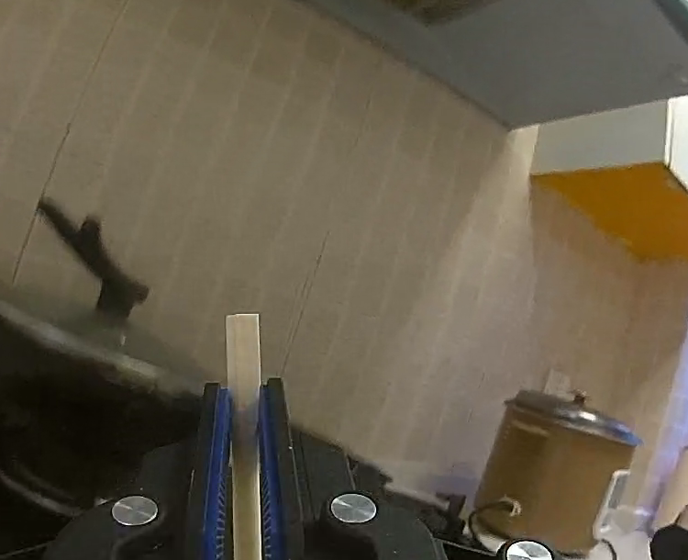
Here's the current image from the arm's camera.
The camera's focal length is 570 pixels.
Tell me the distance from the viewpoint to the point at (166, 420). Seen from the camera, the point at (166, 420) lies at a depth of 0.429 meters.
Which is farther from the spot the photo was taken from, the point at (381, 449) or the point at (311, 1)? Ranking the point at (381, 449) and the point at (311, 1) by depth, the farther comes out as the point at (381, 449).
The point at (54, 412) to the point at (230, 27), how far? The distance from the point at (54, 412) to the point at (230, 27) is 0.677 meters.
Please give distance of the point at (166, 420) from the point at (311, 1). From the point at (166, 420) to the point at (311, 1) it is 0.764 meters.
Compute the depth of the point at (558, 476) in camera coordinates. From where the picture was taken, the point at (558, 476) is about 0.845 meters away.
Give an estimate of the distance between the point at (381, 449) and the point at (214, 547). The distance of the point at (381, 449) from the point at (214, 547) is about 0.998 meters.
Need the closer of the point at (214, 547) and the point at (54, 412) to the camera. The point at (214, 547) and the point at (54, 412) differ in depth, and the closer of them is the point at (214, 547).
